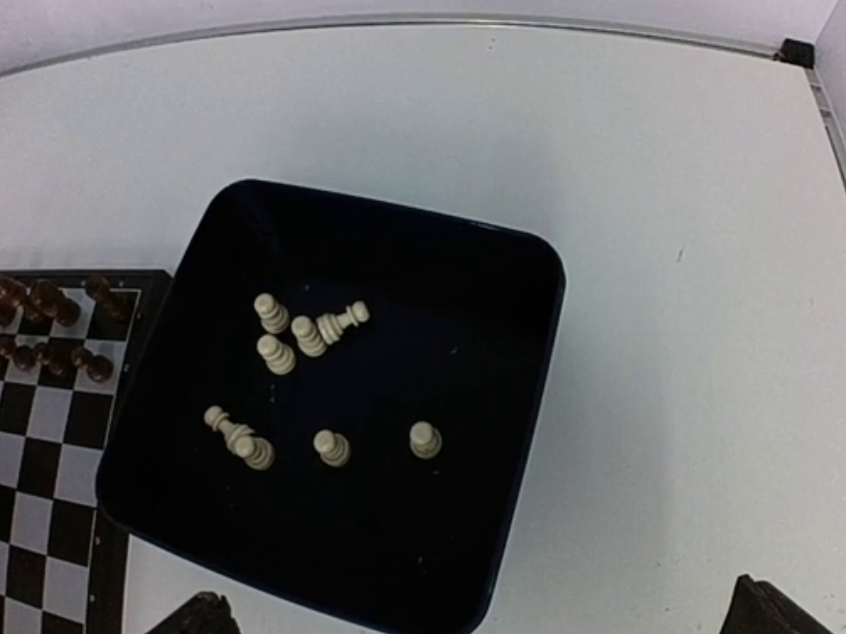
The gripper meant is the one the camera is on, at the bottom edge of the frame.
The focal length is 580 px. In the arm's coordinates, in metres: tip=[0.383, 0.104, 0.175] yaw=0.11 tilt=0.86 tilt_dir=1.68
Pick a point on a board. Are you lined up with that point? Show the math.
Board: at (41, 555)
Where the gripper would land if it went straight down: (480, 597)
Error right in the picture: about -0.244 m
Error up in the picture: about -0.003 m
Picture right, in the arm's axes = (cos(yaw), sin(yaw)) = (cos(0.11), sin(0.11)) = (0.994, 0.110)
Picture up, in the arm's axes = (-sin(yaw), cos(yaw)) = (-0.110, 0.994)
Move = error right * picture right + error up * picture up = -0.244 * (0.994, 0.110) + (-0.003) * (-0.110, 0.994) = (-0.242, -0.030) m
New position = tip + move = (0.383, 0.104) + (-0.242, -0.030) = (0.141, 0.074) m
Length of the move = sqrt((-0.242)^2 + (-0.030)^2) = 0.244 m
Lined up (within 0.02 m)? 0.244 >= 0.02, so no
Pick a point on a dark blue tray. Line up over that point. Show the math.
Dark blue tray: at (388, 542)
Where the gripper would land if it went straight down: (480, 597)
Error right in the picture: about -0.045 m
Error up in the picture: about 0.024 m
Picture right, in the arm's axes = (cos(yaw), sin(yaw)) = (cos(0.11), sin(0.11)) = (0.994, 0.110)
Picture up, in the arm's axes = (-sin(yaw), cos(yaw)) = (-0.110, 0.994)
Move = error right * picture right + error up * picture up = -0.045 * (0.994, 0.110) + 0.024 * (-0.110, 0.994) = (-0.047, 0.019) m
New position = tip + move = (0.383, 0.104) + (-0.047, 0.019) = (0.336, 0.123) m
Length of the move = sqrt((-0.047)^2 + 0.019^2) = 0.051 m
Already lined up (within 0.02 m)? 0.051 >= 0.02, so no
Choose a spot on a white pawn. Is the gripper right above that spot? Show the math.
White pawn: at (280, 359)
Where the gripper would land if it went straight down: (480, 597)
Error right in the picture: about -0.102 m
Error up in the picture: about 0.113 m
Picture right, in the arm's axes = (cos(yaw), sin(yaw)) = (cos(0.11), sin(0.11)) = (0.994, 0.110)
Picture up, in the arm's axes = (-sin(yaw), cos(yaw)) = (-0.110, 0.994)
Move = error right * picture right + error up * picture up = -0.102 * (0.994, 0.110) + 0.113 * (-0.110, 0.994) = (-0.114, 0.101) m
New position = tip + move = (0.383, 0.104) + (-0.114, 0.101) = (0.269, 0.205) m
Length of the move = sqrt((-0.114)^2 + 0.101^2) = 0.152 m
Lined up (within 0.02 m)? 0.152 >= 0.02, so no
